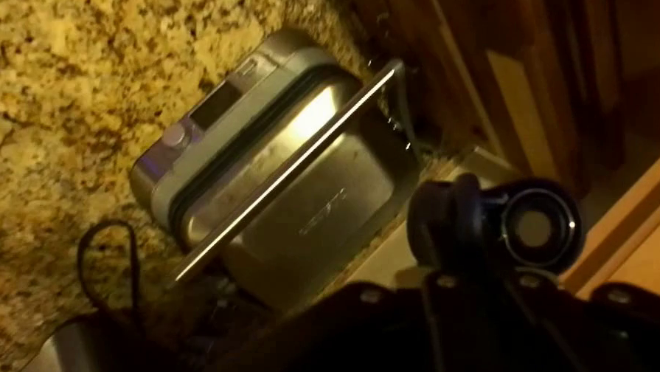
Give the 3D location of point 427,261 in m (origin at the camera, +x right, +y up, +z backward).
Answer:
(0.027, -0.021, -0.149)

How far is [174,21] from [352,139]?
0.782 feet

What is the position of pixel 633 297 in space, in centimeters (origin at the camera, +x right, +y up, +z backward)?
(6.7, -2.5, -11.5)

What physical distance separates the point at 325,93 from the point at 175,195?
207 millimetres

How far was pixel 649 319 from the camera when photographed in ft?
0.354

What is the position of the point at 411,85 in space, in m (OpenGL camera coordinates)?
(0.117, 0.144, -0.778)

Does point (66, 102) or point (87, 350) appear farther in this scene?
point (87, 350)

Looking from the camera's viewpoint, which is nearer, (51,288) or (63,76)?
(63,76)

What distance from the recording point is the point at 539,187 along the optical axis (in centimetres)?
15.5

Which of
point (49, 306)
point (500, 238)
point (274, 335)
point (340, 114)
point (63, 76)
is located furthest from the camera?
point (49, 306)

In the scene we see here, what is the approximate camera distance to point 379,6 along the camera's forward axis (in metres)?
0.659

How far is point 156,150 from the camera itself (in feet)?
2.157

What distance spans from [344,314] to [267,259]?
21.65 inches

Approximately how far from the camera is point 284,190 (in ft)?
2.021

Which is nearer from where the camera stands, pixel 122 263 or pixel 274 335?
pixel 274 335

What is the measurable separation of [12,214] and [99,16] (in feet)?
0.798

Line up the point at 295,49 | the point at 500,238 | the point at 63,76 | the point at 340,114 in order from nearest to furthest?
the point at 500,238 < the point at 340,114 < the point at 63,76 < the point at 295,49

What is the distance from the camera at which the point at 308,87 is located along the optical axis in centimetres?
63.4

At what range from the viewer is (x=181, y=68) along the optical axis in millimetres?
658

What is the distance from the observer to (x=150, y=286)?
2.527 feet

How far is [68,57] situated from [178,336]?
0.442 metres

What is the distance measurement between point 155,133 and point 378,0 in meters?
0.312

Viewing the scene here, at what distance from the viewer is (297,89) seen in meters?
0.638
